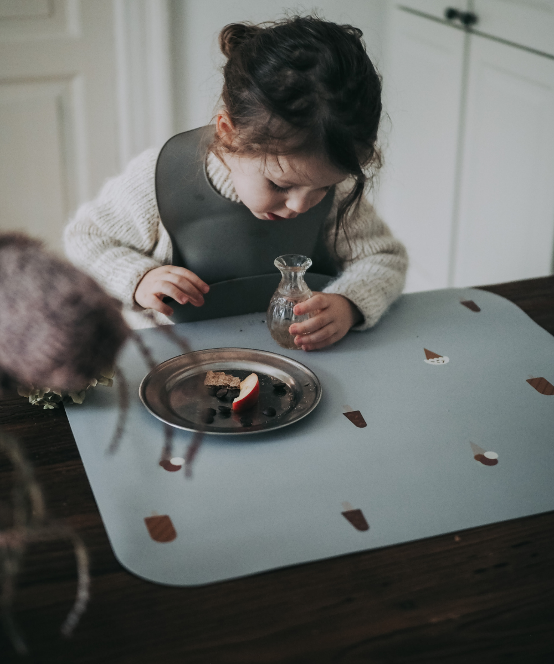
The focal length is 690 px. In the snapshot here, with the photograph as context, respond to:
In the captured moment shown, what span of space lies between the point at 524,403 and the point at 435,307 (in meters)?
0.27

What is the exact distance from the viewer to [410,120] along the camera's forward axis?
2223 mm

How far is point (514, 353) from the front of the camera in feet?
2.91

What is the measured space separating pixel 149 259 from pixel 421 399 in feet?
1.56

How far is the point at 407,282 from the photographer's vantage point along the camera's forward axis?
2.46 meters

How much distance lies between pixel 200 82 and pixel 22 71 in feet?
1.75

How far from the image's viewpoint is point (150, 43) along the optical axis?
209 cm

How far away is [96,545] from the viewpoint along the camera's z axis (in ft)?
1.85

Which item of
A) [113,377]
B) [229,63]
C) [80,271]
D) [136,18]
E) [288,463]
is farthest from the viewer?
[136,18]

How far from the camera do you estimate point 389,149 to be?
2.36 m

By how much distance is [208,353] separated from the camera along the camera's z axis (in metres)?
0.84

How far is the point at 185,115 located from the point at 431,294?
4.76ft

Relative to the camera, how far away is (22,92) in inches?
82.7

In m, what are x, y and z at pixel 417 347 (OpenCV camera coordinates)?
(0.18, 0.02, 0.90)

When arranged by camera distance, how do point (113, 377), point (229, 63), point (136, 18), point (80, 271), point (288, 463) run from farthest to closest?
point (136, 18)
point (229, 63)
point (113, 377)
point (288, 463)
point (80, 271)

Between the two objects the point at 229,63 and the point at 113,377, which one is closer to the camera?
the point at 113,377

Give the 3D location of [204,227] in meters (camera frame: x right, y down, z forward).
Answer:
(-0.11, -0.16, 1.07)

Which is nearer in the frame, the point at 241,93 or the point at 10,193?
the point at 241,93

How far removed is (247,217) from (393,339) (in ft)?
1.04

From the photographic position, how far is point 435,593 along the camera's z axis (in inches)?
20.9

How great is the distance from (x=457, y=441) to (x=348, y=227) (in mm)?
501

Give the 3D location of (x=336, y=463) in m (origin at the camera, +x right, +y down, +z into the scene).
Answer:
(0.06, 0.13, 0.67)

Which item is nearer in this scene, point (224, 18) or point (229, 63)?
point (229, 63)
